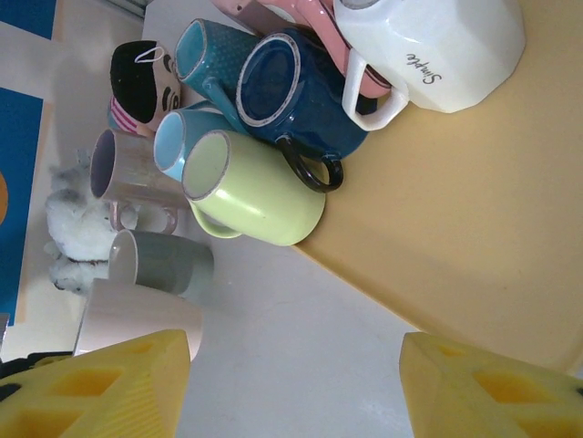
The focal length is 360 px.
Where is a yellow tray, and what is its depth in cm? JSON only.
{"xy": [452, 223], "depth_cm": 24.4}
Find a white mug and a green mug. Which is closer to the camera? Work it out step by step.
White mug: at (444, 54), depth ≈ 18.7 cm
Green mug: at (240, 182), depth ≈ 25.9 cm
Compare the depths: 18.7 < 25.9
Answer: white mug
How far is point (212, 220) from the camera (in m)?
0.356
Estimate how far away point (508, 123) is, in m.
0.225
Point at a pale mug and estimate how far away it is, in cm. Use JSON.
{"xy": [126, 177], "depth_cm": 40.4}
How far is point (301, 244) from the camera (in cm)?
33.6
